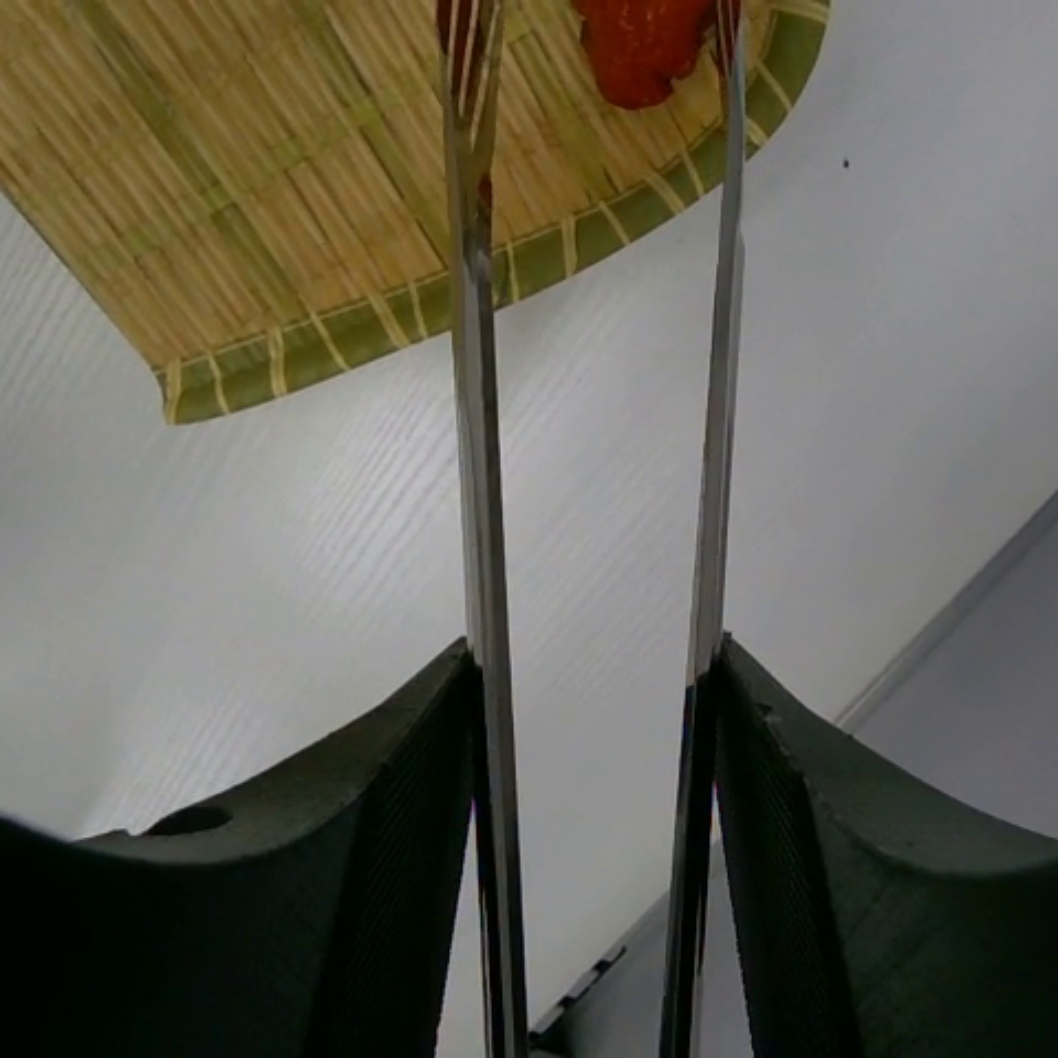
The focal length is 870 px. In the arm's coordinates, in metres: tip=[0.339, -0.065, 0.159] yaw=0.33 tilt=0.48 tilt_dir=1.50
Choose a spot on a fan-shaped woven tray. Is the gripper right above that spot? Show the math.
Fan-shaped woven tray: at (223, 164)
Going straight down, the gripper lands at: (504, 412)
Gap right in the image: about -0.071 m
Gap up in the image: about 0.074 m
Image right, in the arm's axes = (cos(yaw), sin(yaw)) = (cos(0.33), sin(0.33)) = (0.946, 0.324)
Image up, in the arm's axes = (-sin(yaw), cos(yaw)) = (-0.324, 0.946)
Move = gap right * image right + gap up * image up = -0.071 * (0.946, 0.324) + 0.074 * (-0.324, 0.946) = (-0.091, 0.047) m
Target = tip + move = (0.339, -0.065) + (-0.091, 0.047) = (0.248, -0.018) m
Distance to move = sqrt((-0.091)^2 + 0.047^2) = 0.102 m
Lined up (within 0.02 m)? 0.102 >= 0.02, so no
